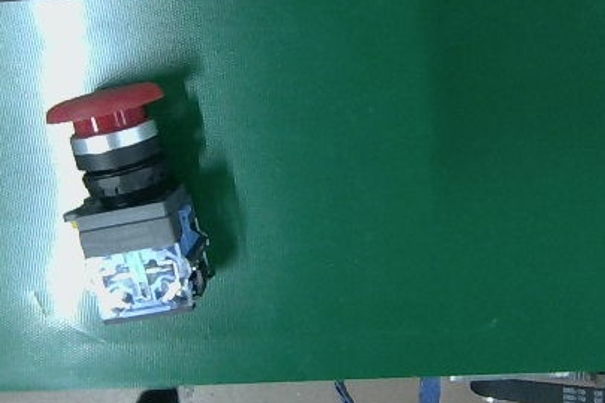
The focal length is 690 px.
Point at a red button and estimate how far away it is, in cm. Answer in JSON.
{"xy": [102, 112], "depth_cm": 22.9}
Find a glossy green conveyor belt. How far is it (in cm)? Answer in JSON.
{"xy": [528, 166], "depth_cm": 25.1}
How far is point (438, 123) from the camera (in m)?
0.250
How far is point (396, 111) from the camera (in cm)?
25.1
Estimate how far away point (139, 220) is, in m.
0.236
